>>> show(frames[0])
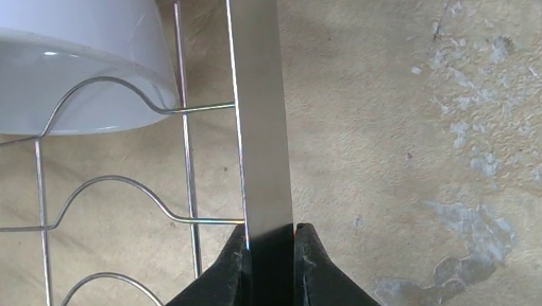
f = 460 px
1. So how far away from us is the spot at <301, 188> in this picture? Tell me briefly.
The spot at <301, 188> is at a depth of 19.1 cm.
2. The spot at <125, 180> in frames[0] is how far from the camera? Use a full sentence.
From where the picture was taken, the spot at <125, 180> in frames[0] is about 23.6 cm away.
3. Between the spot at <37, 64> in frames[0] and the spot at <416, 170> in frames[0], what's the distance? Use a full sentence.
Measured point to point, the spot at <37, 64> in frames[0] and the spot at <416, 170> in frames[0] are 16.8 cm apart.
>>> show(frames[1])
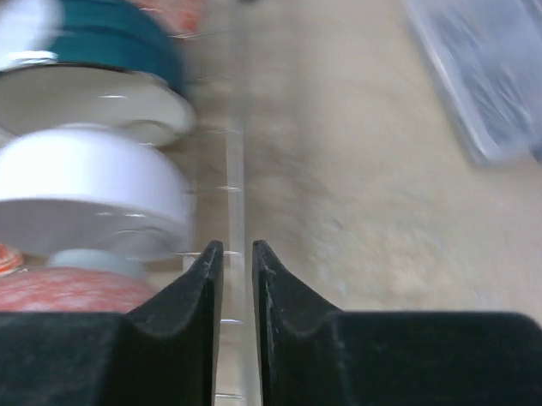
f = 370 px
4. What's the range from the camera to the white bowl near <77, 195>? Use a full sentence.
Judging by eye, the white bowl near <77, 195> is 14.7 cm from the camera.
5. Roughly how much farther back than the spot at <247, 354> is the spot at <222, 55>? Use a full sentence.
Along the optical axis, the spot at <222, 55> is offset behind the spot at <247, 354> by 6.9 cm.
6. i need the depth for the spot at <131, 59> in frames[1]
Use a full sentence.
In camera coordinates, the spot at <131, 59> in frames[1] has a depth of 16.9 cm.
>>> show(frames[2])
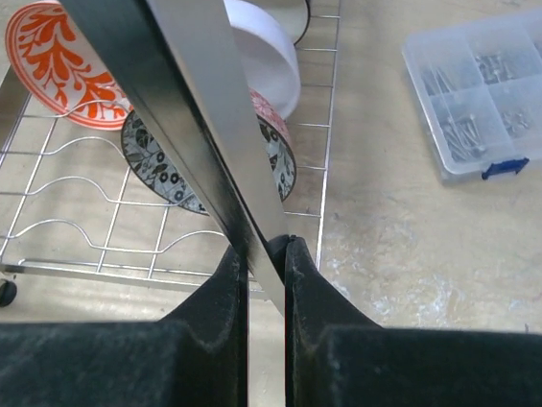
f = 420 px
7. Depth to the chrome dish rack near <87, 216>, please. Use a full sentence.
The chrome dish rack near <87, 216> appears at a camera distance of 37.5 cm.
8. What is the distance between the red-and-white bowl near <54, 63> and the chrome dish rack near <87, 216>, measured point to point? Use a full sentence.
Between the red-and-white bowl near <54, 63> and the chrome dish rack near <87, 216>, the distance is 13.2 cm.
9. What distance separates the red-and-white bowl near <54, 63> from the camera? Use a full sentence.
In camera coordinates, the red-and-white bowl near <54, 63> has a depth of 33.8 cm.
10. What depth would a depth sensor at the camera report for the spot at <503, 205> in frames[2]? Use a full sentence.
Judging by eye, the spot at <503, 205> in frames[2] is 33.3 cm from the camera.
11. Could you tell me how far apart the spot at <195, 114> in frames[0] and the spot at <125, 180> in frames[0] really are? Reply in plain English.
Straight-line distance, the spot at <195, 114> in frames[0] to the spot at <125, 180> in frames[0]: 5.4 cm.
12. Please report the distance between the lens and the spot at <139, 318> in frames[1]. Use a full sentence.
Seen from the camera, the spot at <139, 318> in frames[1] lies at a depth of 7.3 cm.
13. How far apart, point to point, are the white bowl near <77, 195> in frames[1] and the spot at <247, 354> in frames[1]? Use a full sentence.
Going straight from the white bowl near <77, 195> in frames[1] to the spot at <247, 354> in frames[1] covers 15.4 cm.
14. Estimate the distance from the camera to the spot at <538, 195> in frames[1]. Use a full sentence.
The spot at <538, 195> in frames[1] appears at a camera distance of 23.9 cm.
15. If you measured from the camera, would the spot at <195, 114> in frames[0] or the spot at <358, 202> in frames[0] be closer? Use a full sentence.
For the spot at <195, 114> in frames[0] versus the spot at <358, 202> in frames[0], closer to the camera is the spot at <358, 202> in frames[0].
